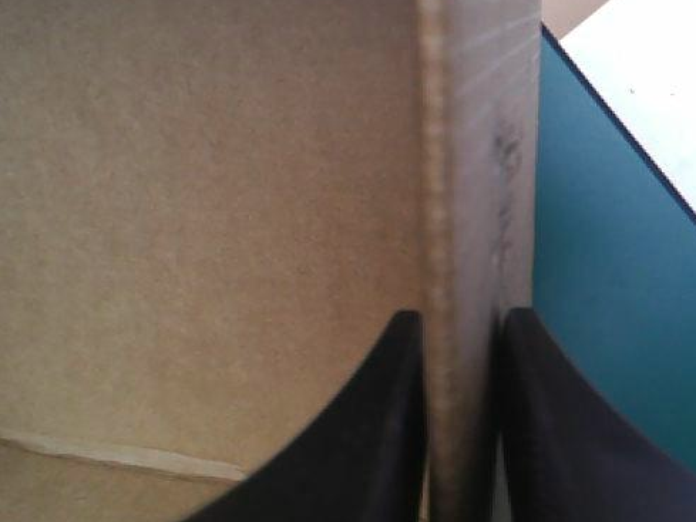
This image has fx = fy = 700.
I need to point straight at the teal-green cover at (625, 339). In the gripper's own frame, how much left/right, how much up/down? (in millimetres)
right by 59 millimeters; down by 69 millimeters
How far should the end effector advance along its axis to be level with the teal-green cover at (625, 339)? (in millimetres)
110 millimeters
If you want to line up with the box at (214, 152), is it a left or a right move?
left
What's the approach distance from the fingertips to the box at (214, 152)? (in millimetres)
68 millimeters
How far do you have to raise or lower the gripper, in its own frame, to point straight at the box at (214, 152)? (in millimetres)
up by 15 millimeters
